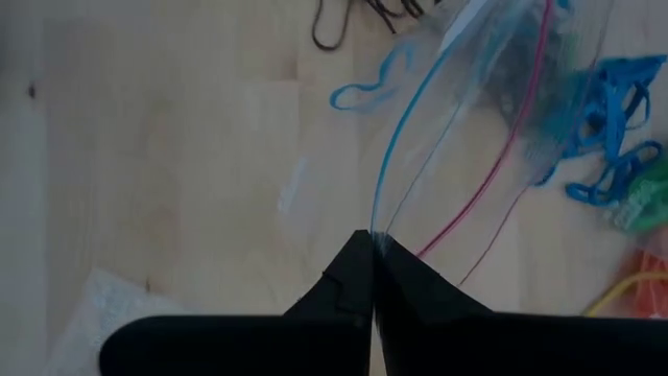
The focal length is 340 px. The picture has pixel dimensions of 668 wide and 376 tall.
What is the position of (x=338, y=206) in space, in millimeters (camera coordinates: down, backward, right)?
(12, -252, 2)

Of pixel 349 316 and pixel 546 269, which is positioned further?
pixel 546 269

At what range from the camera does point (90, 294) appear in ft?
0.748

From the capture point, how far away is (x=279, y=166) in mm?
247

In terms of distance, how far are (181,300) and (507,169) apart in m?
0.266

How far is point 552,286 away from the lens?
0.897 ft

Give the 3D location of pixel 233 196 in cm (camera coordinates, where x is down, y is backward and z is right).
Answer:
(0.5, -24.2, -7.4)

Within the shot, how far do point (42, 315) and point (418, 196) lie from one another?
0.896 ft

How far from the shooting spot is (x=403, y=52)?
26.2cm

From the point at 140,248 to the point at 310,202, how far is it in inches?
4.81

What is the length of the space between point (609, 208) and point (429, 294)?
287 mm

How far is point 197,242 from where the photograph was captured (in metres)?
0.238

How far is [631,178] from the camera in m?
0.272

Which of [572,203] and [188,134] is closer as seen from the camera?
[188,134]

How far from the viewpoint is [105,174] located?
232mm

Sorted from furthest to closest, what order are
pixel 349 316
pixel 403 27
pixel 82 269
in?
1. pixel 403 27
2. pixel 82 269
3. pixel 349 316

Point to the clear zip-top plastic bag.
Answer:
[501,94]

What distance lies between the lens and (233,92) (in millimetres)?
245
